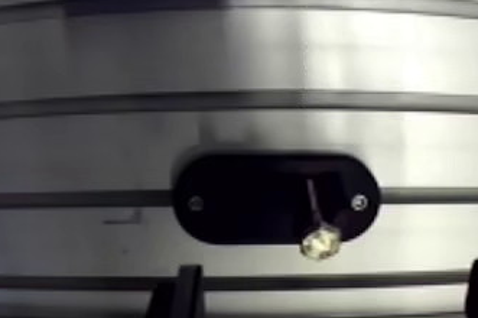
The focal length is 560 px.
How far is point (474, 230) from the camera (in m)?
0.29
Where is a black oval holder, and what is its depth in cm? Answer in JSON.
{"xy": [243, 195], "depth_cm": 27.0}
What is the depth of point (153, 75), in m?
0.26
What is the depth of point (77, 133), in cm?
27.0
